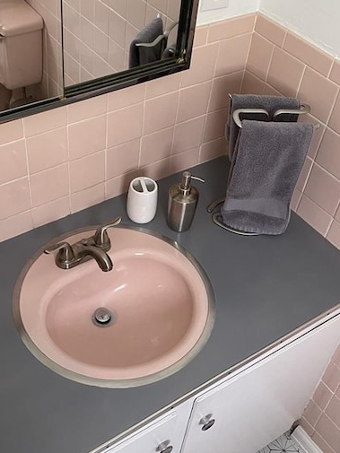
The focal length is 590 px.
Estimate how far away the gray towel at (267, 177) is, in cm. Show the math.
Opposite edges: (278, 122), (250, 233)
Physical span ≈ 27.1 cm
Span in pixels = √((278 - 250)² + (233 - 122)²) = 114 px
Depth = focal length · physical span / span in pixels = 590 · 27.1 / 114 = 140.3 cm
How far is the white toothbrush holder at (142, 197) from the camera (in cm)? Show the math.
Opposite edges: (144, 176), (140, 224)
Physical span ≈ 12.1 cm
Span in pixels = √((144 - 140)² + (224 - 176)²) = 48 px
Depth = focal length · physical span / span in pixels = 590 · 12.1 / 48 = 148.7 cm
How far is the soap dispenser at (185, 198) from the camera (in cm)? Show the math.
Opposite edges: (190, 172), (172, 231)
Physical span ≈ 15.0 cm
Span in pixels = √((190 - 172)² + (231 - 172)²) = 62 px
Depth = focal length · physical span / span in pixels = 590 · 15.0 / 62 = 142.7 cm
